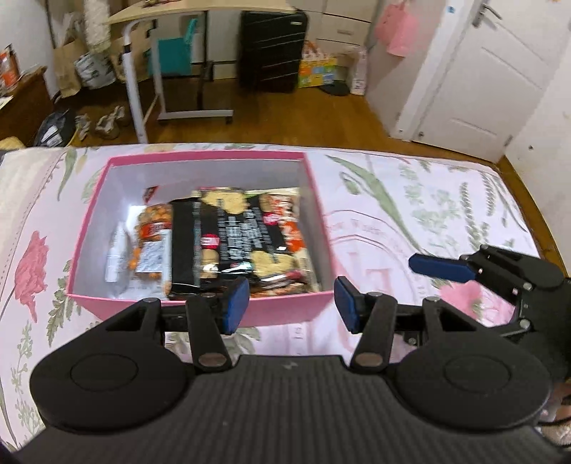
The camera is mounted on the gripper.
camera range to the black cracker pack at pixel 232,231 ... 27.8 centimeters
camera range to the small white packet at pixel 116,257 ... 30.3 centimeters
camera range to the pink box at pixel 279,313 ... 27.5 centimeters
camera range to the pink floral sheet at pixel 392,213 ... 45.5 centimeters
